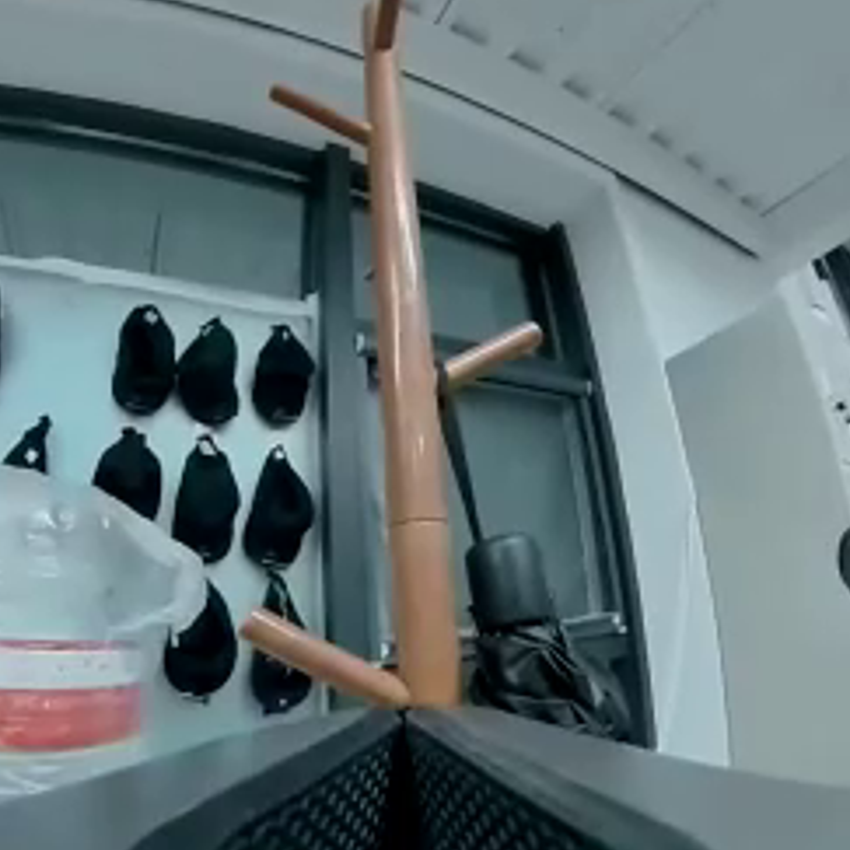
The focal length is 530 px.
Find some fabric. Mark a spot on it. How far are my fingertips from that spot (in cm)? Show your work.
Where the fingertips would meet: at (449, 689), depth ~ 11.0 cm
Fabric: at (285, 508), depth ~ 111.3 cm
Forward = object depth - fingertip depth = 111.3 - 11.0 = 100.3 cm
Right of the fingertips ~ -28.4 cm
Down from the fingertips ~ 8.1 cm
Straight-line distance = sqrt(forward**2 + right**2 + down**2) = sqrt(100.3**2 + (-28.4)**2 + 8.1**2) = 104.6 cm
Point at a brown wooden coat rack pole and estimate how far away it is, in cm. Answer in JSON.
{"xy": [425, 603], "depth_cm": 24.9}
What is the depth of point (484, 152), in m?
1.572
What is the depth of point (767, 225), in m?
2.213
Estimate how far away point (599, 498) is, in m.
1.590
